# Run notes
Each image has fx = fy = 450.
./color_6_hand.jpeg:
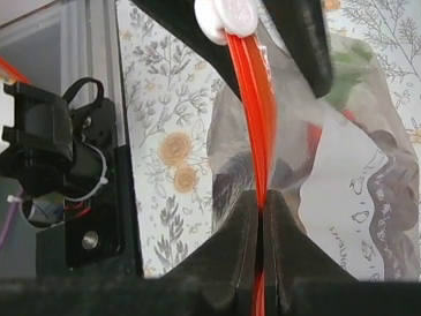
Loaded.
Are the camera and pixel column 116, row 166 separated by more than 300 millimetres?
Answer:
Yep
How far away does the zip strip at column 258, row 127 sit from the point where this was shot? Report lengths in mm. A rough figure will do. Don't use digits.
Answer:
One hundred twenty-four millimetres
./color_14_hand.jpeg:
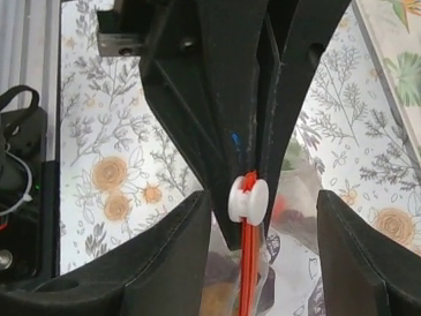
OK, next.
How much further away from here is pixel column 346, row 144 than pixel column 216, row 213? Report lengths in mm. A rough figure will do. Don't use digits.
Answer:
Two hundred ninety-seven millimetres
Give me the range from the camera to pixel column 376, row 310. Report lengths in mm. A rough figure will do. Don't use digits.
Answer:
Sixty-five millimetres
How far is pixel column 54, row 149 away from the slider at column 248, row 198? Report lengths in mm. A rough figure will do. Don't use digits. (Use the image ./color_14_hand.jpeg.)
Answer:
Four hundred twenty-four millimetres
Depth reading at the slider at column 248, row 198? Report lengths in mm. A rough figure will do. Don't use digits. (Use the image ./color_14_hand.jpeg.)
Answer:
One hundred sixty millimetres
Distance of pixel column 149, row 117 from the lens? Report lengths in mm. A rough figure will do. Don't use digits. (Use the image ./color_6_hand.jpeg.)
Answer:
Five hundred forty-six millimetres
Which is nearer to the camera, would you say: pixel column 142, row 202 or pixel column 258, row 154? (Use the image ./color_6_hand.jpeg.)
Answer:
Pixel column 258, row 154
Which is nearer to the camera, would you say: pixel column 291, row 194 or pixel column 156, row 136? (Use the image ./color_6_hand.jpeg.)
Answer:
Pixel column 291, row 194
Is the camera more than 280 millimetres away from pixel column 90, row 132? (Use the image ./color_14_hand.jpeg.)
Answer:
Yep
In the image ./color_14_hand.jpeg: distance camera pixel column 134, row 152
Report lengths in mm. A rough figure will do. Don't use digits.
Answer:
Five hundred fourteen millimetres
